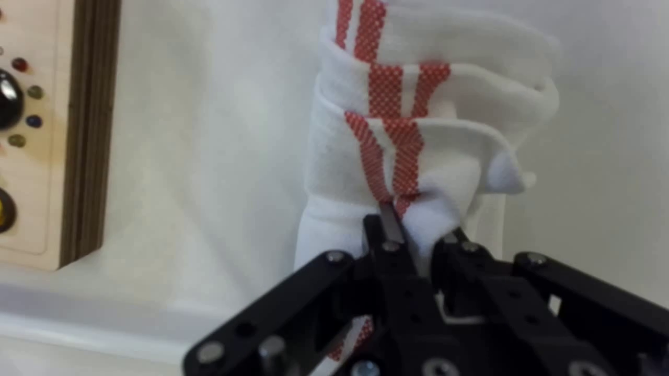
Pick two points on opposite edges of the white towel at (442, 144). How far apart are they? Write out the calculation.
Actual size ≈ 7.7 cm
Endpoints: (310, 130), (516, 153)
Size in the image = sqrt((516 - 310)^2 + (153 - 130)^2) = 207 px
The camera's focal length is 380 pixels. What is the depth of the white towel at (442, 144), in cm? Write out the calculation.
Depth = focal length * actual size / size in the image = 380 * 7.7 / 207 = 14.1 cm
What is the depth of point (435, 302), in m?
0.094
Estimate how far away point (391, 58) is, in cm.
12.8
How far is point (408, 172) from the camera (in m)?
0.141
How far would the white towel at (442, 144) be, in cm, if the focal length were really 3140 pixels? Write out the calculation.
Depth = focal length * actual size / size in the image = 3140 * 7.7 / 207 = 116.8 cm
